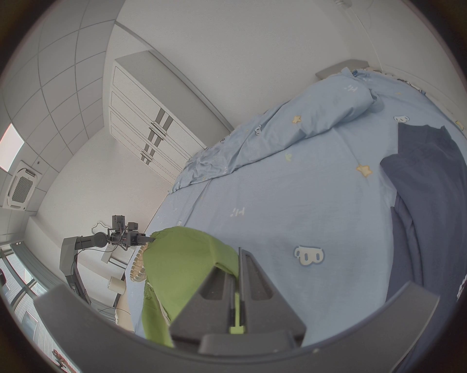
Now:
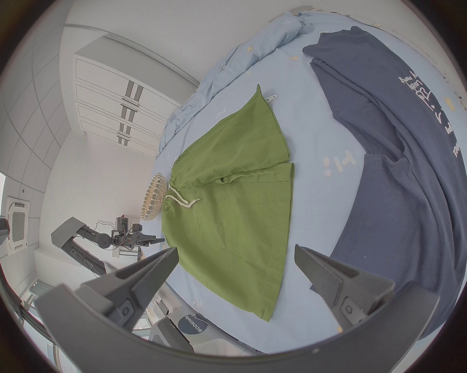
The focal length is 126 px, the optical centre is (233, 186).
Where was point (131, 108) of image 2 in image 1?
[158, 135]
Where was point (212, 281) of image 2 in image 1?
out of view
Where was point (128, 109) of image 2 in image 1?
[156, 135]
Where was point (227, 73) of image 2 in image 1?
[260, 143]
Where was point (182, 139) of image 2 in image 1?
[192, 203]
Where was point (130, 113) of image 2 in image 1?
[156, 138]
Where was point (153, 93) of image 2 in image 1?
[181, 128]
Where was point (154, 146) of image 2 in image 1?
[174, 175]
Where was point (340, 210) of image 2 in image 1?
out of view
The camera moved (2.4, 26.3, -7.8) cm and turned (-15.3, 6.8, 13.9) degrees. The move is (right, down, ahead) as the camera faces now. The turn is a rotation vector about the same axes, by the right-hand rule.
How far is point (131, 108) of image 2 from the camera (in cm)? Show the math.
In image 1: (158, 135)
Lens distortion: too large to triangulate
Depth by eye ≈ 112.9 cm
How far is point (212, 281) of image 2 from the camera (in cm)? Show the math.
In image 1: out of view, so can't triangulate
Depth by eye ≈ 20.2 cm
